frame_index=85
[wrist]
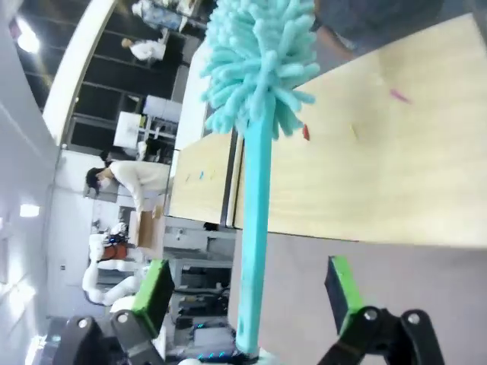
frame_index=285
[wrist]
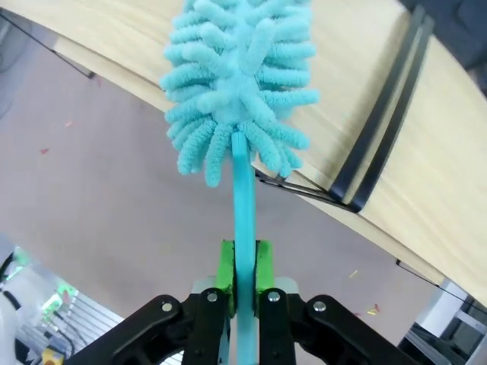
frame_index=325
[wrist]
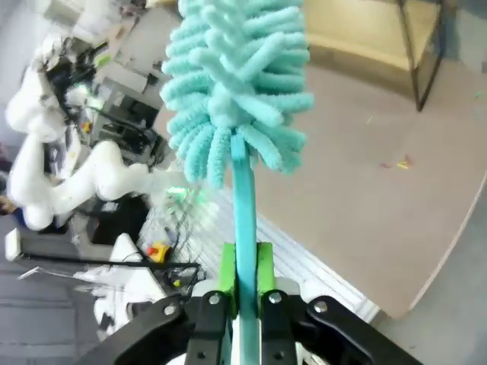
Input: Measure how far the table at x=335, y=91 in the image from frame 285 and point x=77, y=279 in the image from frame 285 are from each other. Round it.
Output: Approx. 0.6 metres.
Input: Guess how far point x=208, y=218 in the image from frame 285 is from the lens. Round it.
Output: Approx. 0.5 metres.
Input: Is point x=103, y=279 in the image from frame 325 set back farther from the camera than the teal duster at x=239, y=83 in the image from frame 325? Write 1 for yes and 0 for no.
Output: 1
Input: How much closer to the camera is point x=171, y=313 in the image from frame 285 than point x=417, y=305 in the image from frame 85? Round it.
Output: 0.4 metres.
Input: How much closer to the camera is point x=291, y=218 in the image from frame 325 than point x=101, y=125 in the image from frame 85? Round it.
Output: 4.3 metres.
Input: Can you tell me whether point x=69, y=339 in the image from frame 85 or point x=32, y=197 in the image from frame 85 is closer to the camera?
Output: Point x=69, y=339 in the image from frame 85.
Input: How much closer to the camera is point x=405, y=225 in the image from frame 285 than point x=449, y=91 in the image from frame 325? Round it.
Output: 0.3 metres.
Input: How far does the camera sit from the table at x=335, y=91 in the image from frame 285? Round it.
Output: Approx. 0.2 metres.
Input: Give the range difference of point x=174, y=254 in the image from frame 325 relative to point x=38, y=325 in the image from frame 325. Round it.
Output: Approx. -1.3 metres.
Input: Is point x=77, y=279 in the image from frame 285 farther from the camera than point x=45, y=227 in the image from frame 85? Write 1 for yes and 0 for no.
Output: 0
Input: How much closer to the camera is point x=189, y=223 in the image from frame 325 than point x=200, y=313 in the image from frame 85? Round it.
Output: 1.3 metres.
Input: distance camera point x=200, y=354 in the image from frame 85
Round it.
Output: Approx. 2.3 metres.
